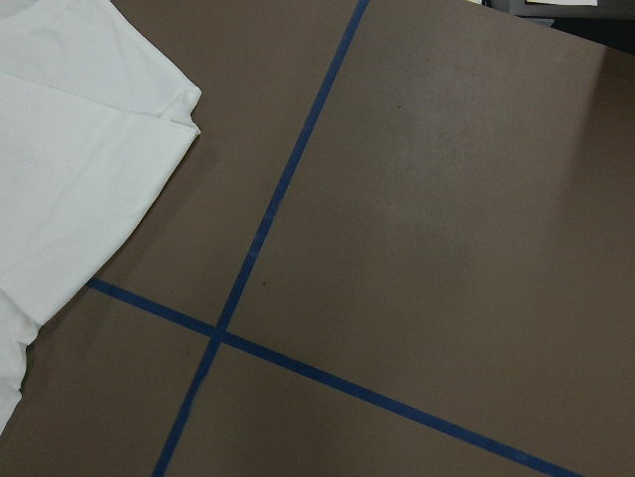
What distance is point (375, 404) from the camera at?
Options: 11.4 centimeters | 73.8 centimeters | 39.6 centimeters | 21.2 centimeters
39.6 centimeters
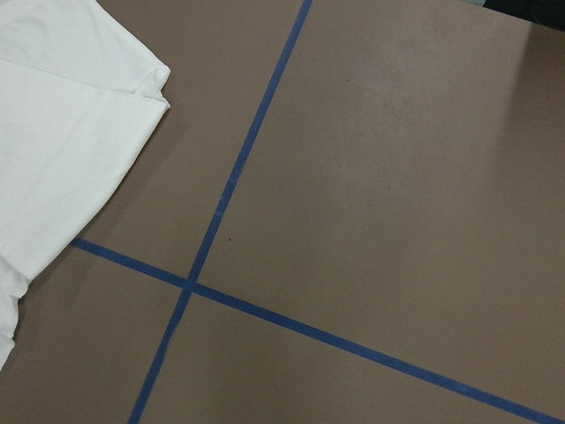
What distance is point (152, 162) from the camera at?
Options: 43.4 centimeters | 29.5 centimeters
43.4 centimeters
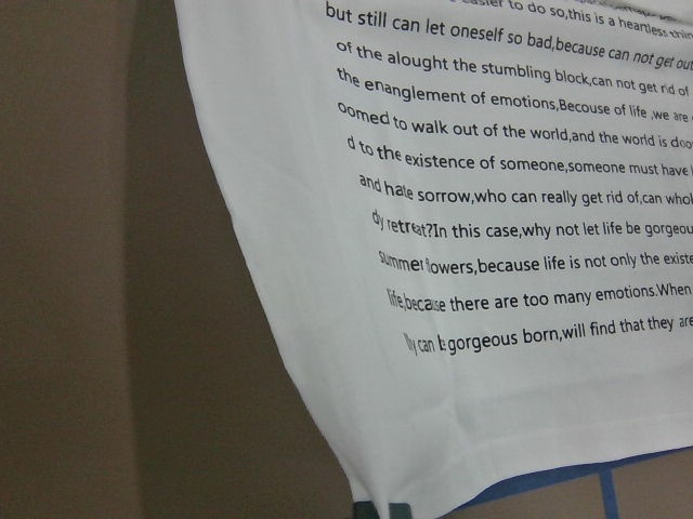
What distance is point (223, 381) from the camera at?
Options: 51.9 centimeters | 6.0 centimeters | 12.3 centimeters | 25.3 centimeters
25.3 centimeters
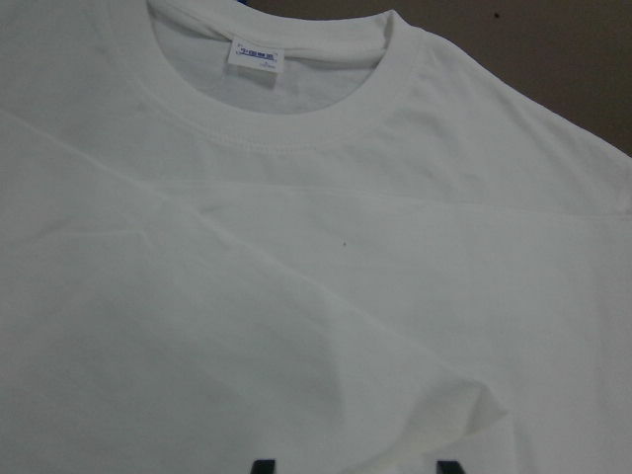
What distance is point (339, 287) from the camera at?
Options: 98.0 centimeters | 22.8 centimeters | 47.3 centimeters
22.8 centimeters
